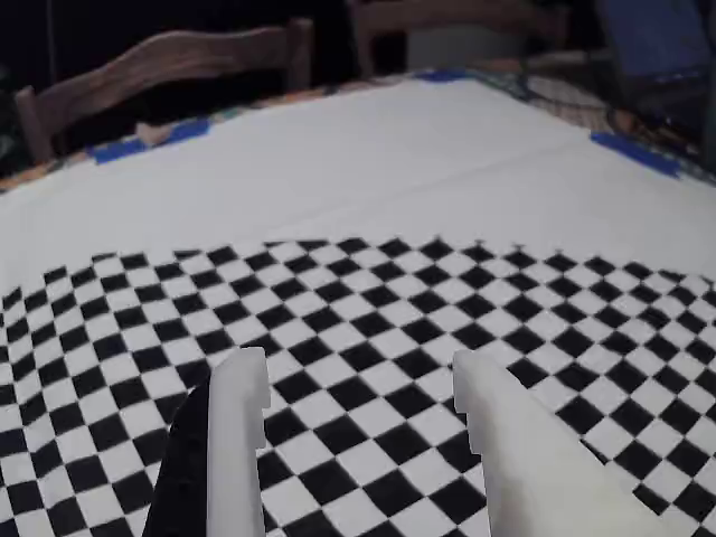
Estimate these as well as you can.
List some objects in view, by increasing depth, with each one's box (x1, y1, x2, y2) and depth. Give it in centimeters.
- black and white checkered cloth: [0, 239, 716, 537]; 32.9 cm
- blue tape strip: [591, 132, 680, 179]; 55.6 cm
- blue tape strip: [88, 119, 210, 164]; 59.4 cm
- wooden chair: [16, 19, 312, 164]; 62.2 cm
- blue tape strip: [415, 69, 474, 83]; 77.3 cm

